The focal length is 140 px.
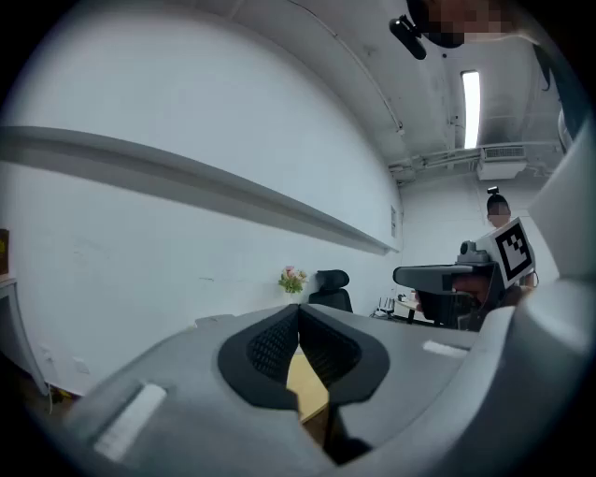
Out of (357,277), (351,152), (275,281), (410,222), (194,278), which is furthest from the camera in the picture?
(410,222)

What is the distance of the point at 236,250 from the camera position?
745 millimetres

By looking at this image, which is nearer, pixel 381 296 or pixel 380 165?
pixel 380 165

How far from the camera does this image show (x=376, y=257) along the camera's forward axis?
2.188 meters

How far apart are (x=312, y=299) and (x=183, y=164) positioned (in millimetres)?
1112

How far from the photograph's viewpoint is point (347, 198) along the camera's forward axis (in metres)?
1.222

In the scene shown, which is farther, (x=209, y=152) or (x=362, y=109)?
(x=362, y=109)

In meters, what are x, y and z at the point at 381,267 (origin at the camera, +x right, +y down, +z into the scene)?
(1.548, 0.536, 2.362)

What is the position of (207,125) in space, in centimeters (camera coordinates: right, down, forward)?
(-41.4, -51.3, 47.2)

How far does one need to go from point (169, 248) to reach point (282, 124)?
0.950 meters

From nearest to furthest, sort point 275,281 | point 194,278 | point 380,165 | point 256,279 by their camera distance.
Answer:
1. point 194,278
2. point 256,279
3. point 275,281
4. point 380,165

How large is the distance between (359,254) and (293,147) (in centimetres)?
145.5

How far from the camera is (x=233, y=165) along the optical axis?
0.566 m

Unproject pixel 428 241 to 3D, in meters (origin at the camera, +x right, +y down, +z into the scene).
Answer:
(2.877, 0.087, 2.446)

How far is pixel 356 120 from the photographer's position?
63.94 inches

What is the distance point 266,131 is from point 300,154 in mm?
264

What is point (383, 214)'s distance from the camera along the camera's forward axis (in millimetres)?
1988

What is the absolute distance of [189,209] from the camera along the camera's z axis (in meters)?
0.584

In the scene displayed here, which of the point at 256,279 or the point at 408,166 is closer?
the point at 256,279

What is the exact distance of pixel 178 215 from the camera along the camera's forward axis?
0.552 meters

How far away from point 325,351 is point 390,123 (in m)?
2.772

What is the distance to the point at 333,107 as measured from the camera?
3.994ft

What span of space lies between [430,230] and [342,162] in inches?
113.84
